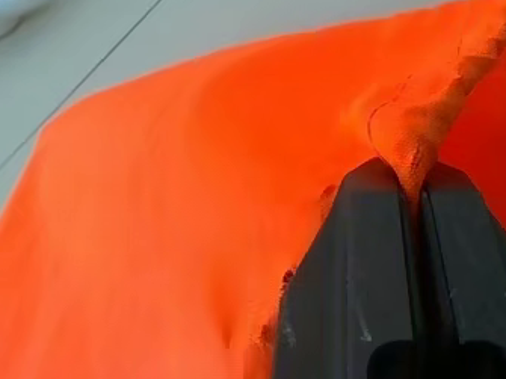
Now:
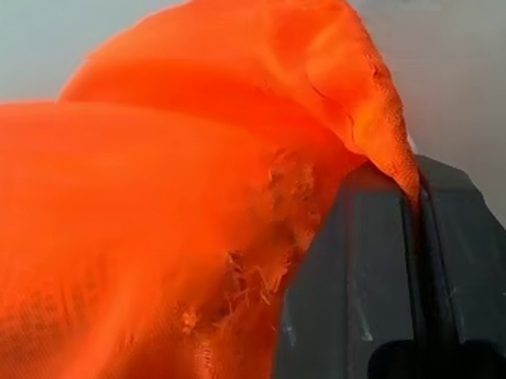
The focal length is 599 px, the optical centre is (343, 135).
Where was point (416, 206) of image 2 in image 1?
on the gripper
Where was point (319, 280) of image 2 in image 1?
on the gripper
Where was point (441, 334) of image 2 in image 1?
on the gripper
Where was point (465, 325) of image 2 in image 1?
on the gripper
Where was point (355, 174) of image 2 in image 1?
on the gripper
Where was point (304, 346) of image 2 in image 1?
on the gripper
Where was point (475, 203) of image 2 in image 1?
on the gripper
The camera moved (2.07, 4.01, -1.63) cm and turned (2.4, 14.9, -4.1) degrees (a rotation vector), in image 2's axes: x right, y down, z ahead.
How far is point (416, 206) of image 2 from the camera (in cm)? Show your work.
In image 1: it moves with the camera, so can't triangulate
Depth by eye ≈ 8.0 cm
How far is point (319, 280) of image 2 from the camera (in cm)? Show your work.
In image 1: it moves with the camera, so can't triangulate
Depth by eye ≈ 6.7 cm
